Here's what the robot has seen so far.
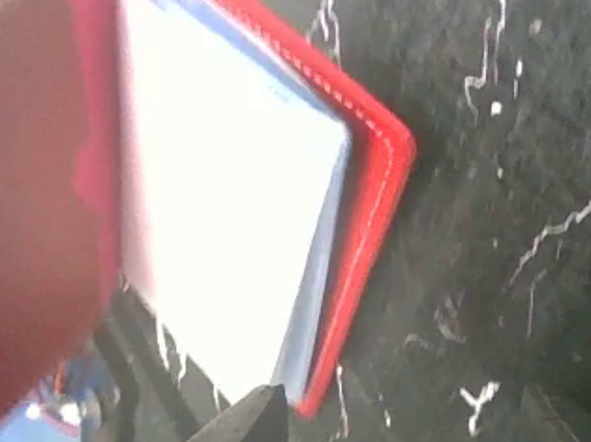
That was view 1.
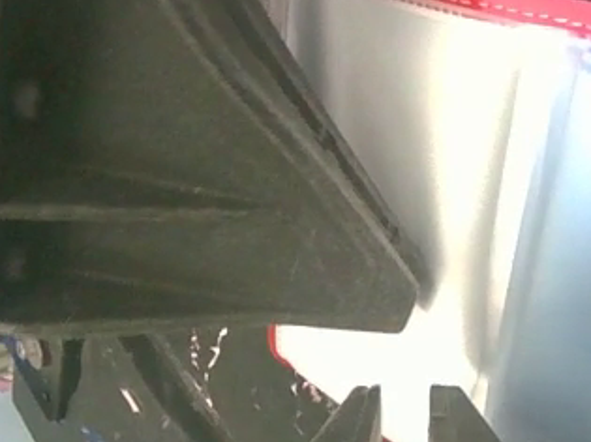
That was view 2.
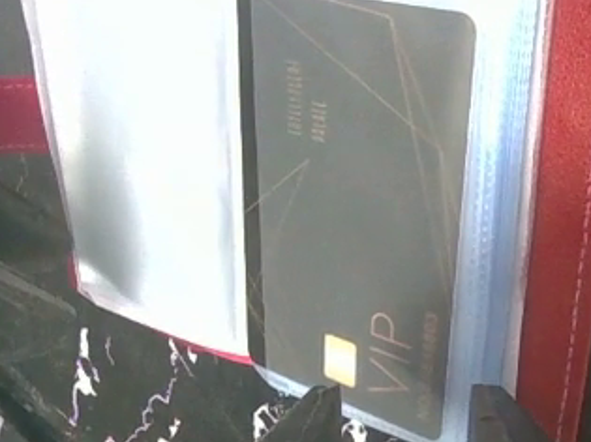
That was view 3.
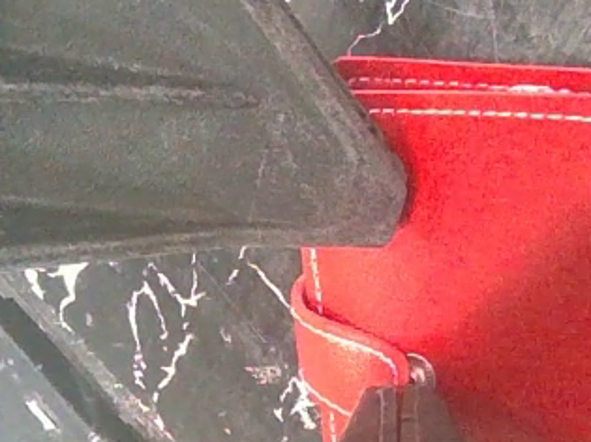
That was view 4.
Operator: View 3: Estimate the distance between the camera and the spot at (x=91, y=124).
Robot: 215 millimeters
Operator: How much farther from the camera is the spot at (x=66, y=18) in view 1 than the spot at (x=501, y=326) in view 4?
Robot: 36 millimeters
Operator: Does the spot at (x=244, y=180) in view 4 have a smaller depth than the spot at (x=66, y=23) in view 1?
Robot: yes
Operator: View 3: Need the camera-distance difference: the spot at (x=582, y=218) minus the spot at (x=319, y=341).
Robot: -43 millimeters
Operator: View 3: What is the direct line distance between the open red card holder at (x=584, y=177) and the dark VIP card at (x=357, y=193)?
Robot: 46 millimeters
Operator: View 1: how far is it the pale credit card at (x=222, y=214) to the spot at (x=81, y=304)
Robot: 48 millimeters
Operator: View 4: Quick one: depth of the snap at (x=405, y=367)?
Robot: 151 millimeters
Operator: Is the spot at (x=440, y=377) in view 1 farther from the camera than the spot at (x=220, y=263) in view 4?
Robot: no
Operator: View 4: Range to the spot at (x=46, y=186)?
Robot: 118 millimeters
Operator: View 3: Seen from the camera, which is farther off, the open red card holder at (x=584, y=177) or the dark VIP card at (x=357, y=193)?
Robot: the dark VIP card
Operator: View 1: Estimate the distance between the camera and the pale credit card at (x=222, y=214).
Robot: 188 millimeters
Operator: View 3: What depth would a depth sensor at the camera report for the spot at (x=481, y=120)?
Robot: 140 millimeters
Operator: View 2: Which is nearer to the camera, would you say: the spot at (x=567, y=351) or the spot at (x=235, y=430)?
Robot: the spot at (x=567, y=351)
